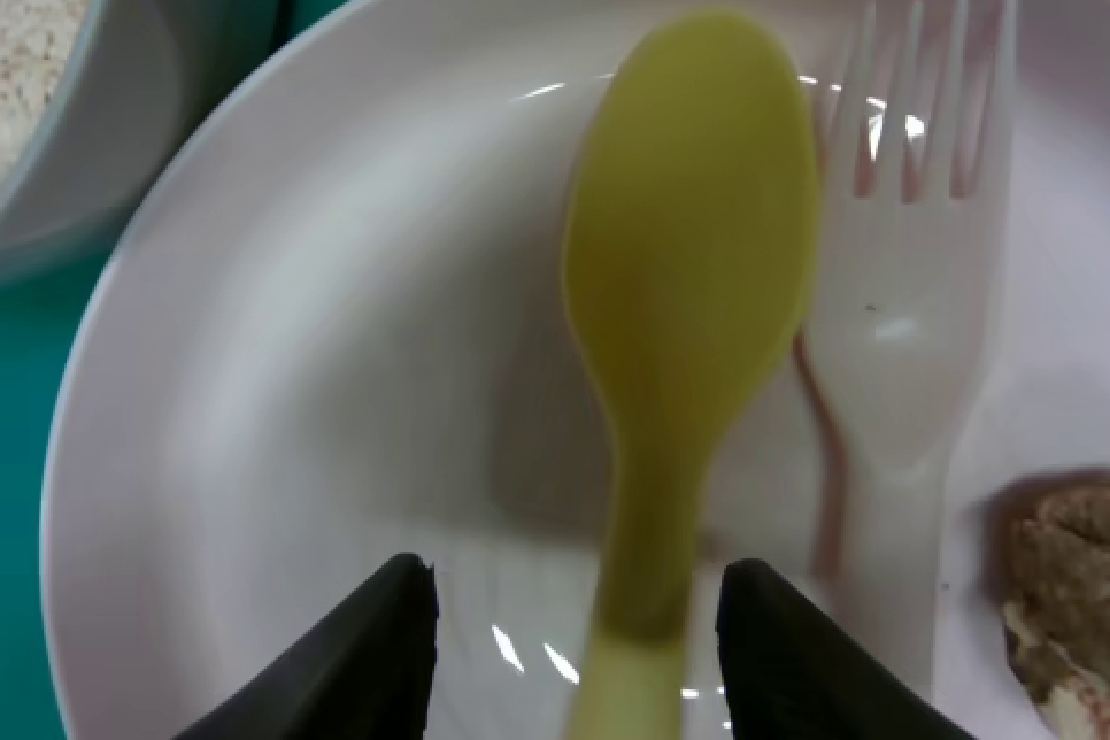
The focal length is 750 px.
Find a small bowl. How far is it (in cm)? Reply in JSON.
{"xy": [175, 37], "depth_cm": 9.4}
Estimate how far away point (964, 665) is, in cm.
10.6
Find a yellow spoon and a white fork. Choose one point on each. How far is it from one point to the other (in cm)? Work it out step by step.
Yellow spoon: at (690, 221), depth: about 9.9 cm
White fork: at (906, 306), depth: about 10.2 cm
Offset in the image plane: about 3.2 cm
Depth offset = 10.2 - 9.9 = 0.3 cm
Straight-line distance = sqrt(offset in the image plane^2 + depth offset^2) = sqrt(3.2^2 + 0.3^2) = 3.2 cm
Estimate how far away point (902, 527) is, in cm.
10.6
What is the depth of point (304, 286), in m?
0.11
